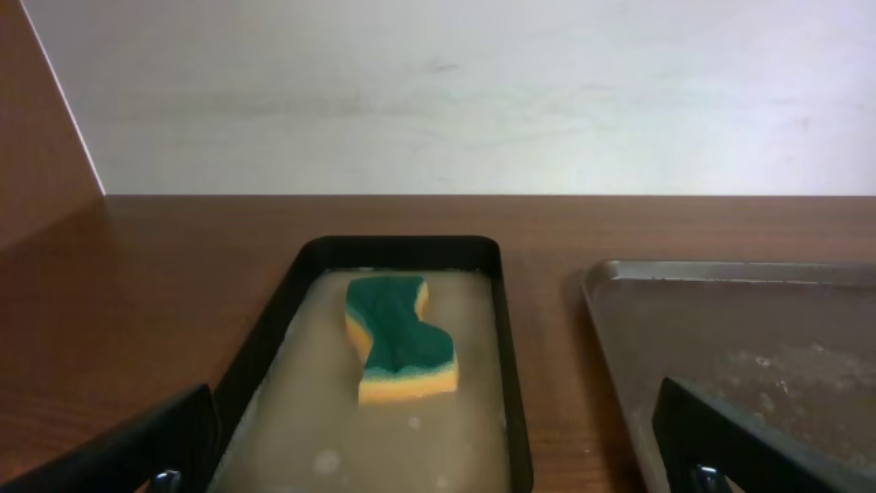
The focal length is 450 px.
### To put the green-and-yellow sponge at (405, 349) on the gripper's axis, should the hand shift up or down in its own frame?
down

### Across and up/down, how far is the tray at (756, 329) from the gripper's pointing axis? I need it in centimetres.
right 26.2, then down 14.7

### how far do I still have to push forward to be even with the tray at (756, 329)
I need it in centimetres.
22.7

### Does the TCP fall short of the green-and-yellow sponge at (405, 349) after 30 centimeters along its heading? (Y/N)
N

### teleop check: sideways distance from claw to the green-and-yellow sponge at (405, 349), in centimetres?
left 2.2

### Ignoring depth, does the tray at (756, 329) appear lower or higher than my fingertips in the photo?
higher

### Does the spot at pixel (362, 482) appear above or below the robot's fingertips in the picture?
below

